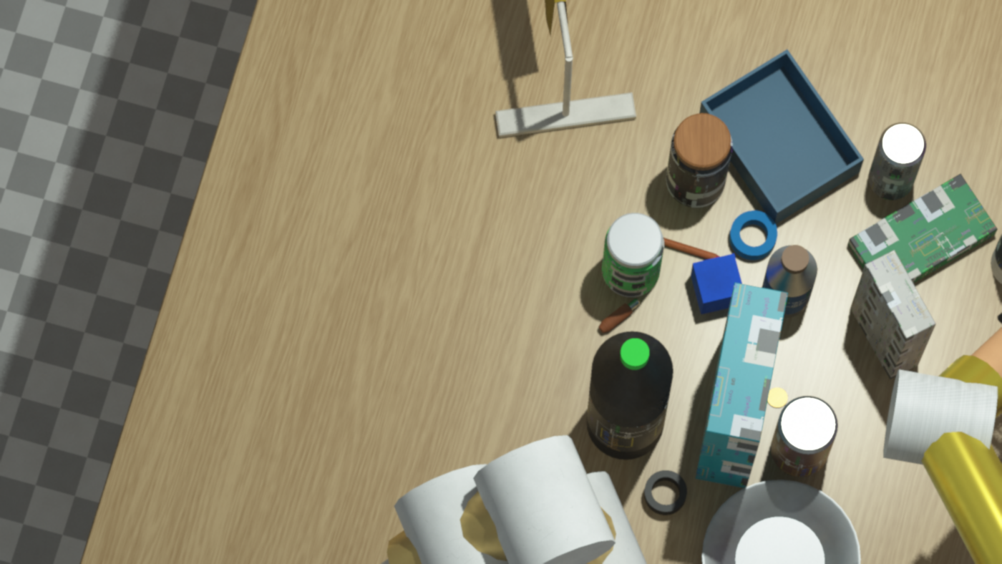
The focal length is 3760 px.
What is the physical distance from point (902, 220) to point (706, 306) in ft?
0.81

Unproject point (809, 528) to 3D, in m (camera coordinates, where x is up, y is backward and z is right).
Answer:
(-0.276, -4.210, 0.345)

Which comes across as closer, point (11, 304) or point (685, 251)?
point (685, 251)

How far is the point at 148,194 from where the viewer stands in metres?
5.08

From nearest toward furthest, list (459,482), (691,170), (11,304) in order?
(459,482) → (691,170) → (11,304)

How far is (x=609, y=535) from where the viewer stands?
374.8cm

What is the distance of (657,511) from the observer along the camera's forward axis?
4.21 meters

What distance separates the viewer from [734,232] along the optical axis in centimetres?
428.8

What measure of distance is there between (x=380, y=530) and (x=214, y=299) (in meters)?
0.33

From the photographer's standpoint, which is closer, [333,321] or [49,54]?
[333,321]

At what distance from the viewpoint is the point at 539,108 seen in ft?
14.22

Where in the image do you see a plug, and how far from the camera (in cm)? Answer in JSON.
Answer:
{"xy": [618, 315], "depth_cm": 426.6}

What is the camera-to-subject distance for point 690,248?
4293 millimetres

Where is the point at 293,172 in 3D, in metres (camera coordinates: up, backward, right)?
(0.127, -4.327, -0.240)

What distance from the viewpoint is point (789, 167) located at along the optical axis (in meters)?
4.33

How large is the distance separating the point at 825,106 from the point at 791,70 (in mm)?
67

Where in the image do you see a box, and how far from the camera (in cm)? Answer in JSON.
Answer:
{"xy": [927, 230], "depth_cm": 428.3}

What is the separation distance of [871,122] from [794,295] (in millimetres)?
273

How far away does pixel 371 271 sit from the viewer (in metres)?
4.29
